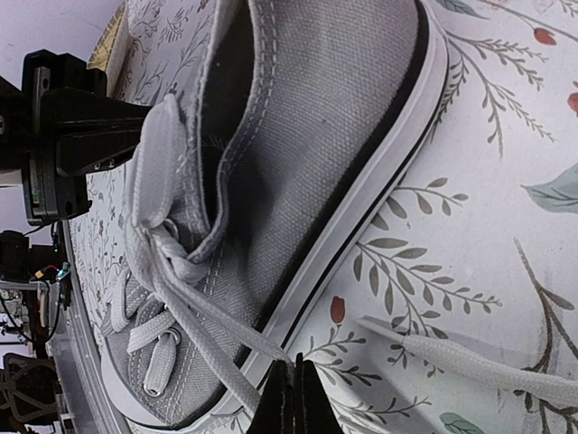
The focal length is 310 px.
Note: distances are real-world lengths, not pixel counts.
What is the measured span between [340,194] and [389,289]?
0.04 metres

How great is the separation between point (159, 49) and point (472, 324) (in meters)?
0.31

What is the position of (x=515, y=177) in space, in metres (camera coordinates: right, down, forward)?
(0.062, -0.010, 0.069)

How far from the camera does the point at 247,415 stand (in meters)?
0.13

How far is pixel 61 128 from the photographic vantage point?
0.13 metres

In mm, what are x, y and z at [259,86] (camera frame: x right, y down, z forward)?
(-8, -35, 79)

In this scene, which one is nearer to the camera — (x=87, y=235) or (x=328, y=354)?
(x=328, y=354)

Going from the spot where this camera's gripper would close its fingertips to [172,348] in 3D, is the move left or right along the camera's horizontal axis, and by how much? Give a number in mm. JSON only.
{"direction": "left", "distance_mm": 51}

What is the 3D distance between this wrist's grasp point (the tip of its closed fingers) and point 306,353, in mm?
17

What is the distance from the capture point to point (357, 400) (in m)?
0.09

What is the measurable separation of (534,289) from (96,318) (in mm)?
394

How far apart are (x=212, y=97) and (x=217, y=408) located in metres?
0.12

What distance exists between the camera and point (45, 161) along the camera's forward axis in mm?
127

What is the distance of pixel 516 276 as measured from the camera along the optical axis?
6.7 cm

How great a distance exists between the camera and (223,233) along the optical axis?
0.10 metres

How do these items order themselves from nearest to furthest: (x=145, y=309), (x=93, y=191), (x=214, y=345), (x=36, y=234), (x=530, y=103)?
(x=530, y=103) → (x=214, y=345) → (x=145, y=309) → (x=93, y=191) → (x=36, y=234)

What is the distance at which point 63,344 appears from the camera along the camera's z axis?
489 millimetres

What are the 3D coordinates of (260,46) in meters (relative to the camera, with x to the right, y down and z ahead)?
(-0.008, -0.043, 0.071)

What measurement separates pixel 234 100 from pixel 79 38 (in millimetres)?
639

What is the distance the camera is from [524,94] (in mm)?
67

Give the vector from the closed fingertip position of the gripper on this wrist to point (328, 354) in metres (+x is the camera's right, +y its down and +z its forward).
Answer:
(0.012, -0.002, 0.010)

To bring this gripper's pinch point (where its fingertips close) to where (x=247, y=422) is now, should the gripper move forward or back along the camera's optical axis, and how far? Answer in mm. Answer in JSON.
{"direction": "forward", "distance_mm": 33}

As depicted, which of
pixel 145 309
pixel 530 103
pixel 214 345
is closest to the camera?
pixel 530 103

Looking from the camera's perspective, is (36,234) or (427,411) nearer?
(427,411)

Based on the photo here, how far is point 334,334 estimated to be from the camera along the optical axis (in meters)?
0.10

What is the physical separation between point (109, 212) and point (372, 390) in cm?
28.8

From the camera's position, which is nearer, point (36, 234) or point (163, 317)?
point (163, 317)
